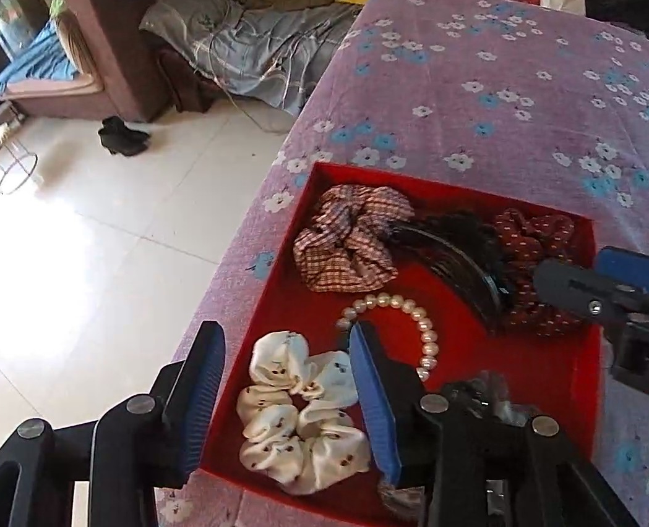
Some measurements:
<question>If I'm looking through this camera, how far away is point (54, 146)?</question>
<answer>1.75 m.</answer>
<question>Tell me the distance from the camera to point (165, 57).</question>
<answer>1.41 m.</answer>
<question>Which lies at a shorter distance from the camera: point (44, 38) or point (137, 303)?</question>
<answer>Point (137, 303).</answer>
<question>From the viewpoint of this shot, is point (75, 172) under 3 m away?</question>
<answer>Yes.</answer>
<question>Who's closer to the camera, point (156, 68) or point (450, 298)?</question>
<answer>Point (450, 298).</answer>
